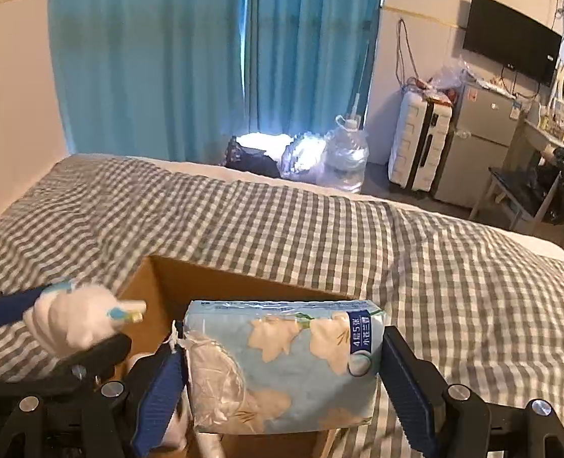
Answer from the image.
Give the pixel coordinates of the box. (165, 281)
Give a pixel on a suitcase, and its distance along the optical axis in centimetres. (418, 145), 166.5 cm
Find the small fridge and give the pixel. (478, 145)
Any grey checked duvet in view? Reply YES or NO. YES
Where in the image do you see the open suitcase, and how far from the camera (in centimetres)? I can't spot any open suitcase.
